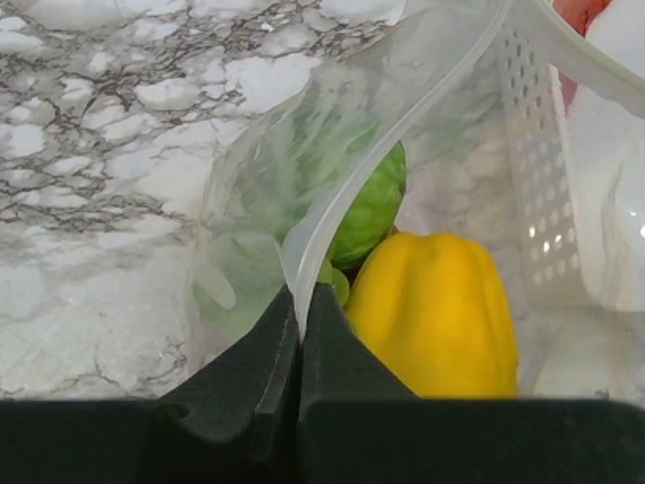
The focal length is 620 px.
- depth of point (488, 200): 0.412 m
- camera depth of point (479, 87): 0.433 m
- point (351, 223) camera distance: 0.250 m
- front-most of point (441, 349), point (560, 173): point (441, 349)
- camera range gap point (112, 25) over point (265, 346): 0.299 m
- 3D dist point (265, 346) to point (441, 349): 0.136 m
